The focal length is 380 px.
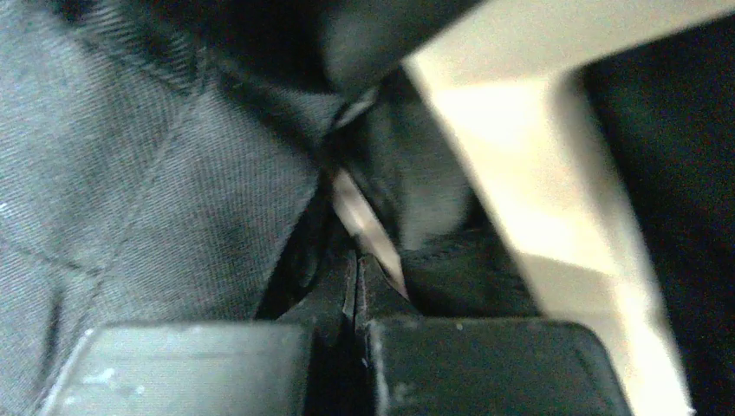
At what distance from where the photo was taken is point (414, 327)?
0.112 ft

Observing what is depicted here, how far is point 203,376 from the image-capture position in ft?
0.103

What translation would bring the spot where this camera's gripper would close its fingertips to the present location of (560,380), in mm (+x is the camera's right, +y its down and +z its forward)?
(20, -4, -118)

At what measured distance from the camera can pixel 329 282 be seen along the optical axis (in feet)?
0.346

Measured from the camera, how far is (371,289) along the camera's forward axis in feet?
0.326

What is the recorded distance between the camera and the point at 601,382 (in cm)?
3.1

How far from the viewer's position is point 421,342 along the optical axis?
0.109 ft

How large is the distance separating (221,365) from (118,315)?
9.6 centimetres

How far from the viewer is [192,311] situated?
11.1cm

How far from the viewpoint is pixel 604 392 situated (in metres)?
0.031

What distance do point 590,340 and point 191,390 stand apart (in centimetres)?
3.5

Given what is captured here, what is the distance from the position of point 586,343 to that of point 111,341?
4.3cm

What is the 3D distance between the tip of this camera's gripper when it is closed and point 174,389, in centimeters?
11.9

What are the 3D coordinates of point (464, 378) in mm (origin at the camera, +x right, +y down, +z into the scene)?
(8, 14, 31)

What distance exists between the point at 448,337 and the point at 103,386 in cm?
3.0

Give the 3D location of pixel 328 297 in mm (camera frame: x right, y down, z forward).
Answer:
(-9, 21, 94)

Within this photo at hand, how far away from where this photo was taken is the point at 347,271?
0.117 m

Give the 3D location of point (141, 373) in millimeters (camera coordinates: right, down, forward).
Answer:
(-19, 14, 32)
